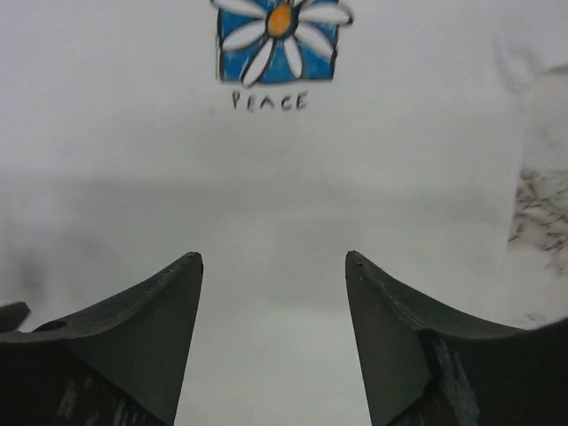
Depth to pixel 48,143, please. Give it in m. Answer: 0.234 m
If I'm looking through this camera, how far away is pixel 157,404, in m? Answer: 0.098 m
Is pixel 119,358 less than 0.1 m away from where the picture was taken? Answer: yep
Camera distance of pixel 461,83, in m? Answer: 0.195 m
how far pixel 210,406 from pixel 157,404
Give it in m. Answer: 0.200 m
